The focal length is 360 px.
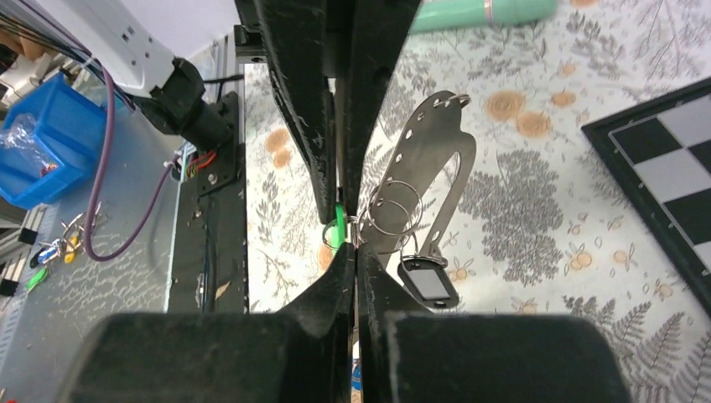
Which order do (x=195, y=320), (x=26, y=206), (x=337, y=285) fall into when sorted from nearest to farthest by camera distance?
1. (x=195, y=320)
2. (x=337, y=285)
3. (x=26, y=206)

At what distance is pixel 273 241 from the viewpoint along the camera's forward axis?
0.43 metres

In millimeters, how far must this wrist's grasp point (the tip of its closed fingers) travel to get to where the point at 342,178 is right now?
38

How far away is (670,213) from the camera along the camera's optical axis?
25.5 centimetres

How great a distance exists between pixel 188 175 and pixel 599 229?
1.790 ft

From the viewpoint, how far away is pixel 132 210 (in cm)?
59.8

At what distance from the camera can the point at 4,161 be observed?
0.70 m

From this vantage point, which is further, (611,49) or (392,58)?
(611,49)

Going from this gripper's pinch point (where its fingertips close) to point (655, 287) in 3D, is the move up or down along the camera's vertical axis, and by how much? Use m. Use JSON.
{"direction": "down", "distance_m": 0.040}

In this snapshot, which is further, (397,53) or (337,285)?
(397,53)

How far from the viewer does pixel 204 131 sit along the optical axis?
527 mm

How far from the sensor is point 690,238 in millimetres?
244

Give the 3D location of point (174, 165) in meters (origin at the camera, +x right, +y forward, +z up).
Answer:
(-0.306, 0.599, 0.066)

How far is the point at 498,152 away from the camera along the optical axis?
35.9cm

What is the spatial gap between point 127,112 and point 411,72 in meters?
0.66

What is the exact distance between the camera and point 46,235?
68.6cm

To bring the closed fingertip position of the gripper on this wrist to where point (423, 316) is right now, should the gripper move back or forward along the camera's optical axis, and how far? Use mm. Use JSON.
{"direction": "back", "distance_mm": 116}

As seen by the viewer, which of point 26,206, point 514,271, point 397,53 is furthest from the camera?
point 26,206

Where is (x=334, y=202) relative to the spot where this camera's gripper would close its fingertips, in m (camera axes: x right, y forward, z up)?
(-0.011, 0.027, 0.020)

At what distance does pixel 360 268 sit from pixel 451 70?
0.39m

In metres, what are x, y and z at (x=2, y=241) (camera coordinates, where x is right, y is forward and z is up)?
(-0.692, 0.696, -0.069)

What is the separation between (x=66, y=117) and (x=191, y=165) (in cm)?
36.2

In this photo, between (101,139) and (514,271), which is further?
(101,139)

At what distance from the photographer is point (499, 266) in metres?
0.31

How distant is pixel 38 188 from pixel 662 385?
93.4 centimetres

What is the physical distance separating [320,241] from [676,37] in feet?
1.30

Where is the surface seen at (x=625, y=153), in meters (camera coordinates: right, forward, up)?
(0.213, 0.287, 0.042)
